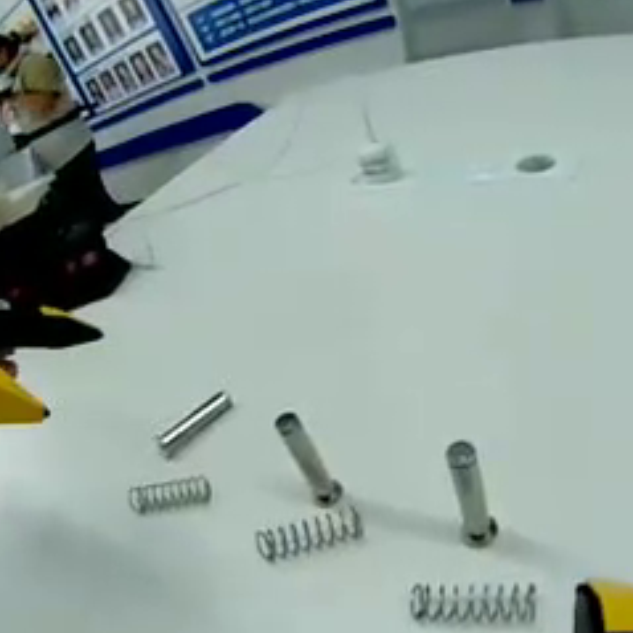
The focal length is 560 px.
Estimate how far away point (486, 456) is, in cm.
25.6
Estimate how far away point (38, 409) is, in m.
0.238
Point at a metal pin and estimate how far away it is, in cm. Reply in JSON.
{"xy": [297, 443], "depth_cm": 25.5}
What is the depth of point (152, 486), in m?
0.329
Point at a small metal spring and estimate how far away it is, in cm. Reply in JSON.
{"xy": [321, 531], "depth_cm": 26.4}
